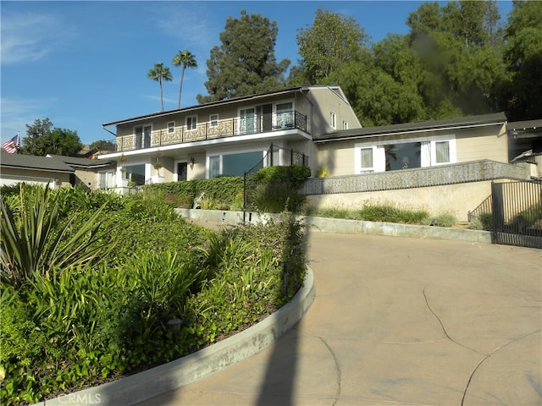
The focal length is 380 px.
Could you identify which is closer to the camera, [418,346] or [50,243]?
[418,346]

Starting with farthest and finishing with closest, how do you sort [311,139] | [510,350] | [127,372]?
1. [311,139]
2. [510,350]
3. [127,372]

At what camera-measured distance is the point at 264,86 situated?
47.5 meters

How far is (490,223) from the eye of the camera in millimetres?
11406

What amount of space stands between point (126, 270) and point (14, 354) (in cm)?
172

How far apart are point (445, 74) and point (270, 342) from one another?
30925mm

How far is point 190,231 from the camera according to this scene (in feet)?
24.4

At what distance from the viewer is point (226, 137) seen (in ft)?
76.7

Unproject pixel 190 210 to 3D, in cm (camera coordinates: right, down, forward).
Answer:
(-355, 32, 1694)

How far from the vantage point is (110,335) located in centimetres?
347

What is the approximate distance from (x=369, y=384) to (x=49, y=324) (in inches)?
118

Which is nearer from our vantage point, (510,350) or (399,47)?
(510,350)

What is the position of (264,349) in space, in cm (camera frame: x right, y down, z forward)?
(-7, 168, 437)

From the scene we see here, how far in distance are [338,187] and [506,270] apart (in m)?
8.99

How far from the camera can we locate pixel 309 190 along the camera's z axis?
56.1 feet

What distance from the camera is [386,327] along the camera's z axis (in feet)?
16.2

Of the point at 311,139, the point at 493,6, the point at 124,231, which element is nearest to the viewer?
the point at 124,231

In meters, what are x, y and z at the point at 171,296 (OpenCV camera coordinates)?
(-1.09, 1.02, 4.18)

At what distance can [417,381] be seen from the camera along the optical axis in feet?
11.9

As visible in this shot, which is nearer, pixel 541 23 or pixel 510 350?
pixel 510 350

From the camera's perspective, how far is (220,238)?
256 inches

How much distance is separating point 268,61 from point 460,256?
48246mm

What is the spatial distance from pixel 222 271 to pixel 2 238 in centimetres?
258
